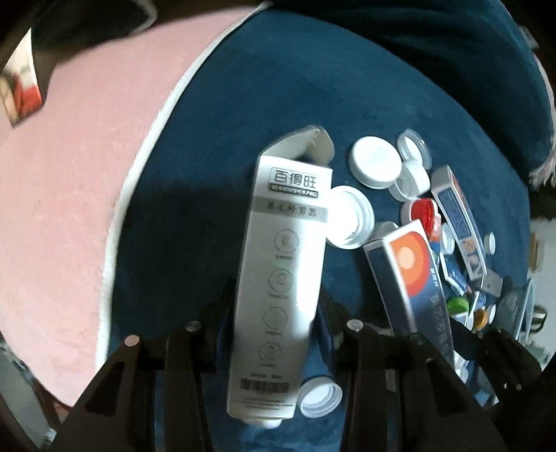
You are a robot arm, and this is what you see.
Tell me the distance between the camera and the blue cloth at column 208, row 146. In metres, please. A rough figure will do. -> 0.12 m.
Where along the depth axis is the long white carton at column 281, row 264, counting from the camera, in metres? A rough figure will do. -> 0.08 m.
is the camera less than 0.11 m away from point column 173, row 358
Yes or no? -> yes
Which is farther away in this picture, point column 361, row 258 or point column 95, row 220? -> That would be point column 361, row 258.
